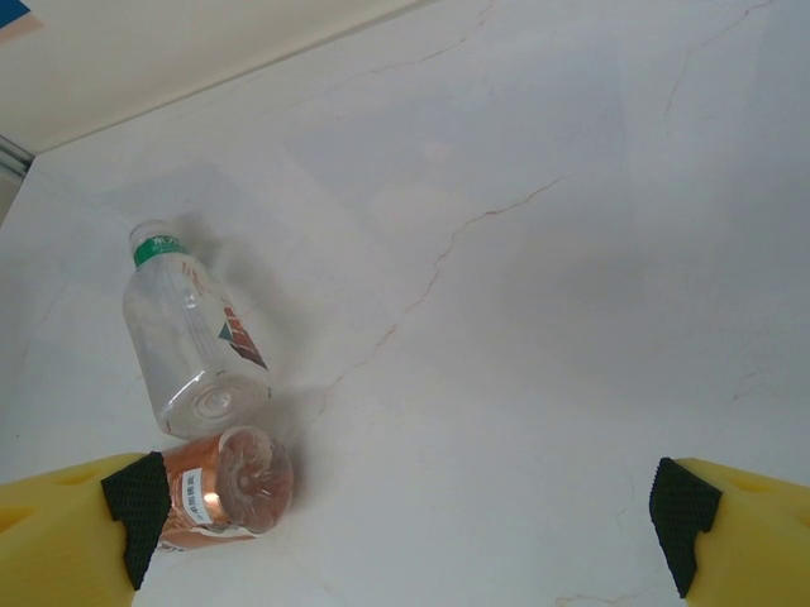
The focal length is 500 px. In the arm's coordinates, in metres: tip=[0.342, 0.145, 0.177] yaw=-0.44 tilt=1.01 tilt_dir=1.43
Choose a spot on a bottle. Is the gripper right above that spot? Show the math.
Bottle: pixel (229, 477)
Going straight down, the gripper lands at: (558, 528)
Gap right in the picture: about -0.148 m
Gap up in the picture: about 0.022 m
Picture right, in the arm's axes = (cos(yaw), sin(yaw)) = (cos(-0.44), sin(-0.44)) = (0.905, -0.426)
Picture up, in the arm's axes = (-sin(yaw), cos(yaw)) = (0.426, 0.905)
Move = gap right * picture right + gap up * picture up = -0.148 * (0.905, -0.426) + 0.022 * (0.426, 0.905) = (-0.125, 0.083) m
Target = tip + move = (0.342, 0.145) + (-0.125, 0.083) = (0.217, 0.228) m
Distance to move = sqrt((-0.125)^2 + 0.083^2) = 0.150 m
Lined up (within 0.02 m)? 0.150 >= 0.02, so no
